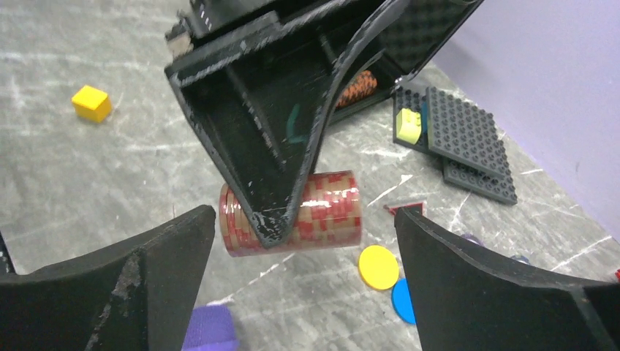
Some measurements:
The distance between the lens and the yellow disc near (377,267) is 14.3 inches.
In camera coordinates, pixel (254,178) has a depth of 5.6 inches.
A straight line from the yellow disc near (377,267) to pixel (531,81) would be 17.6 inches long.
Pixel (79,212) appears at a camera distance of 11.8 inches.
The distance from pixel (79,212) to pixel (161,89) is 7.1 inches.
In this image, the depth of pixel (248,80) is roughly 5.3 inches.
Of the pair pixel (161,89) and pixel (15,247), the one farther out is pixel (161,89).
